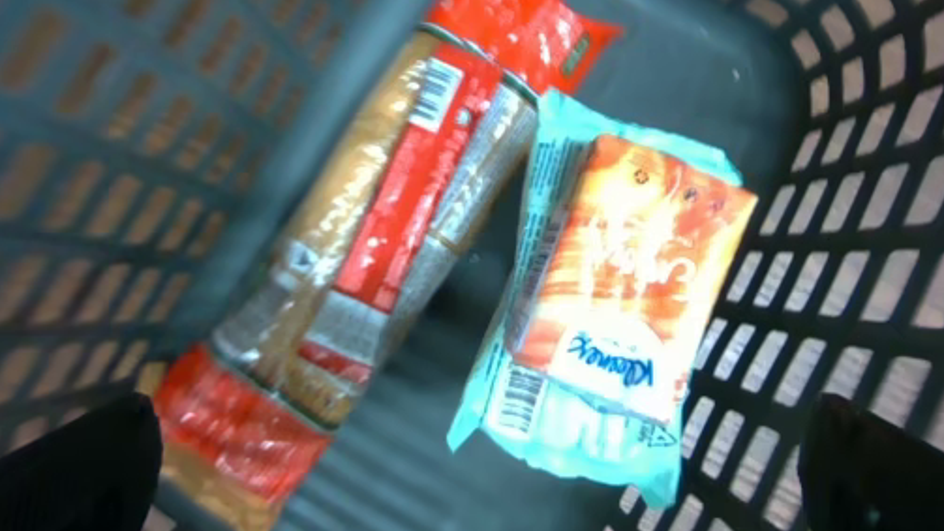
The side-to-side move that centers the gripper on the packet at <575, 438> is 1.4 in to the right.
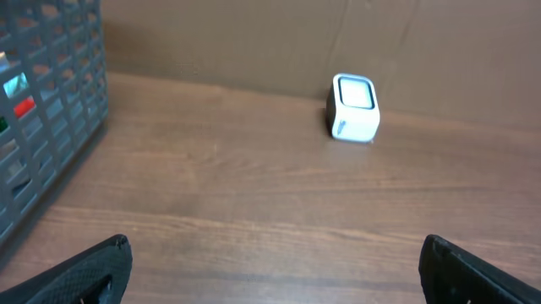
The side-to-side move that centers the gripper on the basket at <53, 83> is 9.1 in to the left.
